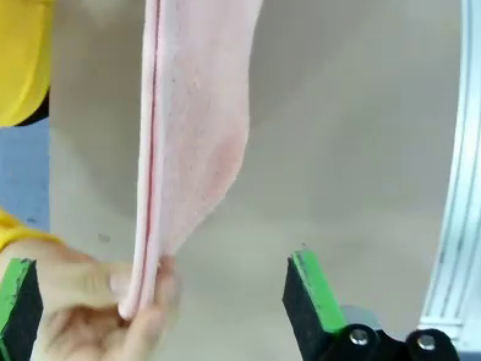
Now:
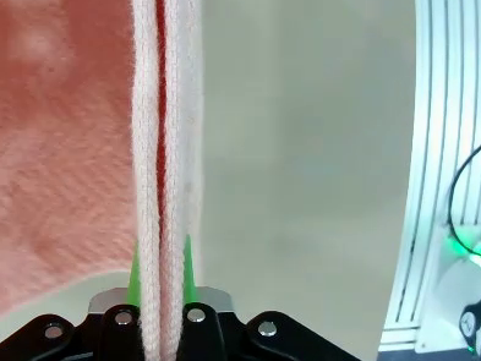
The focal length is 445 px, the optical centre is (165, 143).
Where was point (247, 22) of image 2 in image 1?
[315, 29]
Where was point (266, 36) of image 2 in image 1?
[330, 41]
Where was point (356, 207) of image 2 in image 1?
[403, 196]
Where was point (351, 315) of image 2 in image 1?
[394, 297]
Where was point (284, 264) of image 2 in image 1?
[337, 243]
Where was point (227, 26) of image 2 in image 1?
[297, 31]
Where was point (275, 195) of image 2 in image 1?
[333, 180]
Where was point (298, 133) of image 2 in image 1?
[354, 127]
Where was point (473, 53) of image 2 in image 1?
out of view
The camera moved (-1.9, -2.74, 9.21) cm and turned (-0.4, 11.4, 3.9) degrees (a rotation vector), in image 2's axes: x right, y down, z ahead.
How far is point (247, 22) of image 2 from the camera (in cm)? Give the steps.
Match in image 1: (315, 29)
Lens distortion: too large to triangulate
Estimated depth ≈ 48.3 cm
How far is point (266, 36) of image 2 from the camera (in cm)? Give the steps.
Match in image 1: (330, 41)
Lens distortion: too large to triangulate
Estimated depth ≈ 48.3 cm
